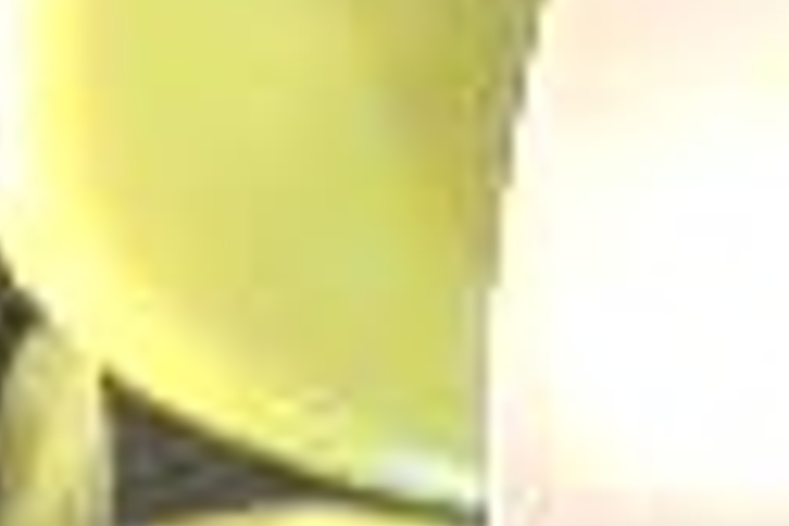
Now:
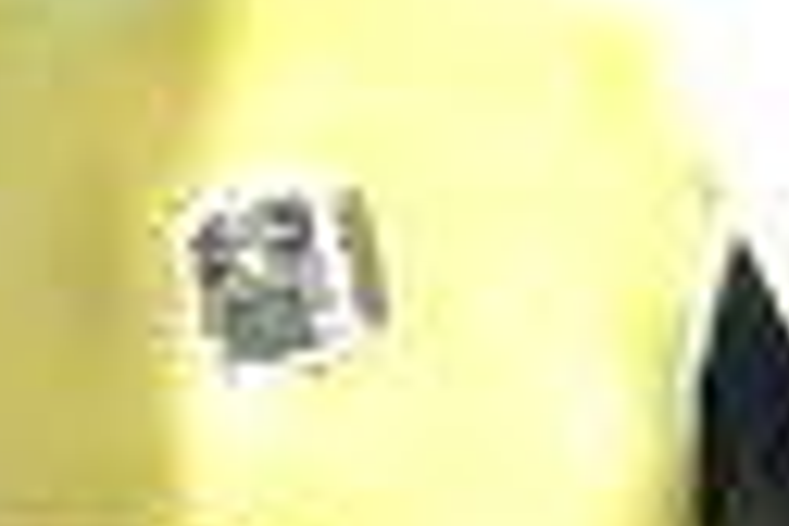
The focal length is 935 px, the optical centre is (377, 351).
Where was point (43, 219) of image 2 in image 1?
out of view
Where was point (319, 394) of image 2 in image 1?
out of view
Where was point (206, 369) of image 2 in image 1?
out of view
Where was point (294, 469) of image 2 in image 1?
out of view
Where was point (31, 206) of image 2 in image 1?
out of view
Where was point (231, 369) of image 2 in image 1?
out of view
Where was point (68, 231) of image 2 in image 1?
out of view
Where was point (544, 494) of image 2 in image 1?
out of view
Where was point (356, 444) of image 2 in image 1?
out of view
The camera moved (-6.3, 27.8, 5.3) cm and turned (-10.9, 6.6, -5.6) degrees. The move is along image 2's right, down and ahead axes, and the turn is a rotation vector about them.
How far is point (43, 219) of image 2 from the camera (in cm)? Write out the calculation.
Same point in image 1: out of view, so can't triangulate
Depth by eye: about 69.1 cm
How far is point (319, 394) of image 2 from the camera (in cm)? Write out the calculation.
Same point in image 1: out of view, so can't triangulate
Depth by eye: about 72.6 cm
